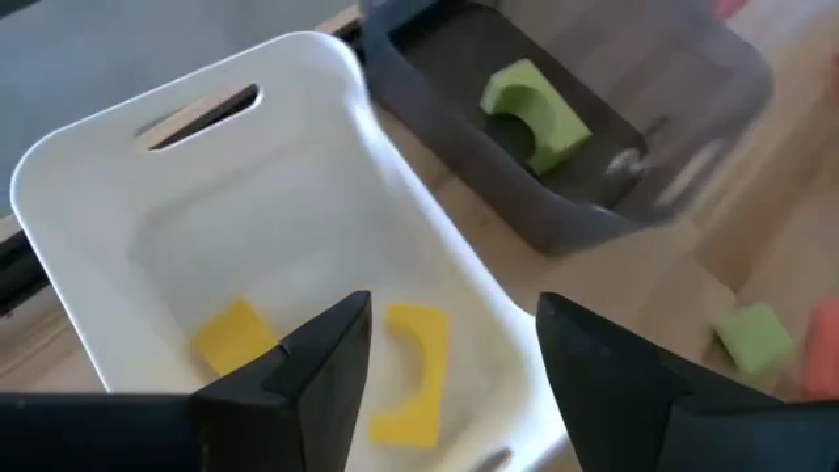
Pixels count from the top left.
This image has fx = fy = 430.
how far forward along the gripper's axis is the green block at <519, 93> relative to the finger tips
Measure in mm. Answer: ~182 millimeters
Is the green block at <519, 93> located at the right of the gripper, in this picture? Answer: yes
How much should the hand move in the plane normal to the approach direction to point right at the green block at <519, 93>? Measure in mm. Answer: right by 49 millimeters, up by 51 millimeters
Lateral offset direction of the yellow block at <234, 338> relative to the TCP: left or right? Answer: left
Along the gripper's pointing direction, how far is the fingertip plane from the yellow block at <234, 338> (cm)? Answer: ~7.5 centimeters
